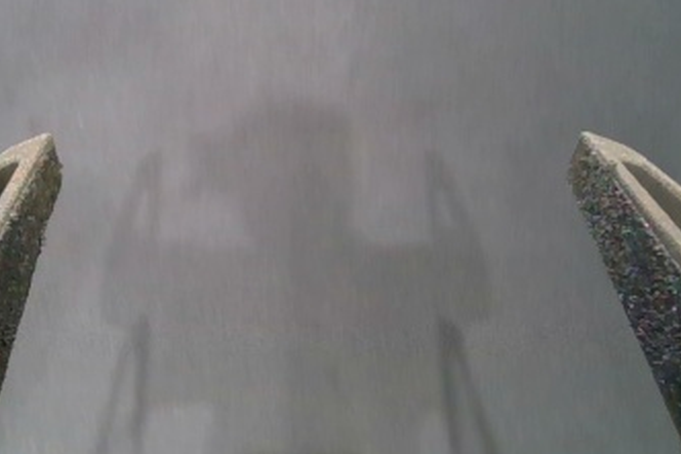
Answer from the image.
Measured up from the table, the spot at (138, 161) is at 0 centimetres.
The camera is 23 centimetres above the table.
